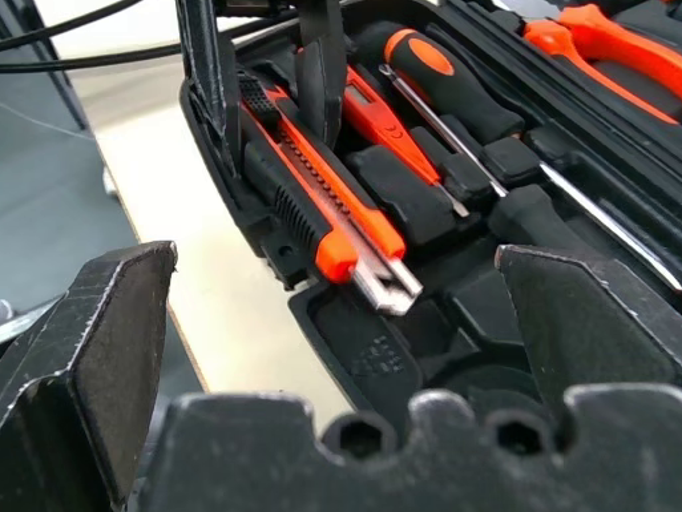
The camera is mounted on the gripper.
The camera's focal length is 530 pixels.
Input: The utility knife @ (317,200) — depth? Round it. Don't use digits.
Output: Eight inches
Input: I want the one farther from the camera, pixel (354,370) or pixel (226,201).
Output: Pixel (226,201)
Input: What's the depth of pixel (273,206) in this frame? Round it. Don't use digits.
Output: Eight inches
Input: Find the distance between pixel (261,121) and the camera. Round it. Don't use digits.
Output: Eight inches
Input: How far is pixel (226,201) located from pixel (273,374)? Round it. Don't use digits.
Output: Three inches
